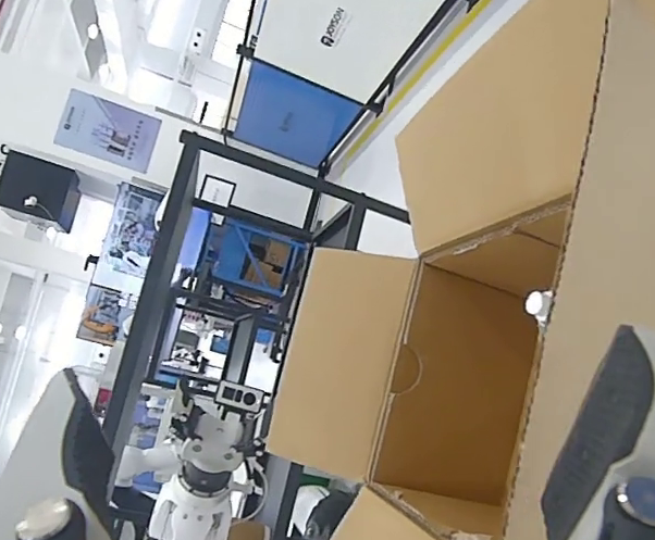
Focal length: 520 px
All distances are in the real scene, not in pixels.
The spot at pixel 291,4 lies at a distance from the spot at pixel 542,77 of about 136.7 in.
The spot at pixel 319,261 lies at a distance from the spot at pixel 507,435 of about 10.6 in.
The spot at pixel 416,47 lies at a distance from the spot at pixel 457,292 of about 130.8 in.
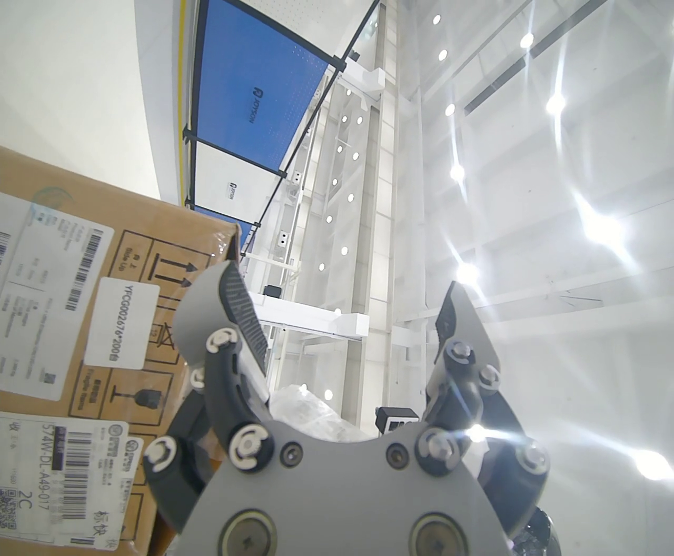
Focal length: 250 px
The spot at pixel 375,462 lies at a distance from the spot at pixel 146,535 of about 7.2 in.
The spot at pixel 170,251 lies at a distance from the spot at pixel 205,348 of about 3.3 in.
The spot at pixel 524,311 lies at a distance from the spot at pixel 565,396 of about 50.6 in.
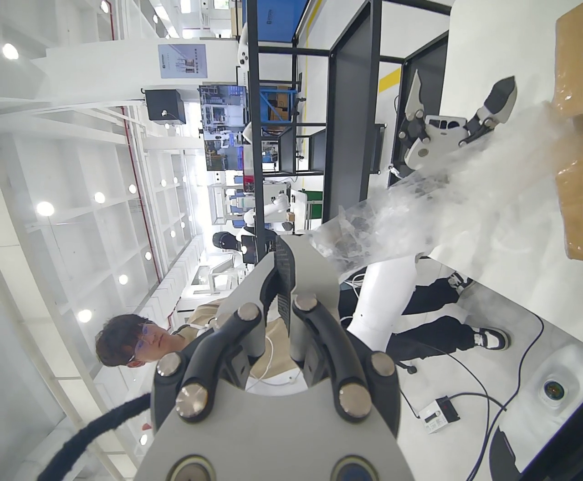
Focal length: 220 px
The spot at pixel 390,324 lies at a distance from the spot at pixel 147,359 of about 30.3 in.
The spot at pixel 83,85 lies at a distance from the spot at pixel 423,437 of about 184.7 in.
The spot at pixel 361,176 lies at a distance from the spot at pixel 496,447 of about 37.7 in.
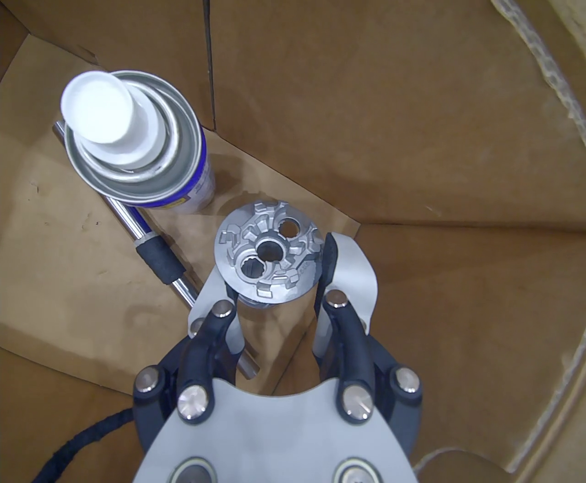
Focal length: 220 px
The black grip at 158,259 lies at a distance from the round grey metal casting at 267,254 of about 3.4 in.
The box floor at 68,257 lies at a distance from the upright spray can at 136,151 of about 5.5 in.
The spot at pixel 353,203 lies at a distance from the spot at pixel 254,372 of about 6.0 in.
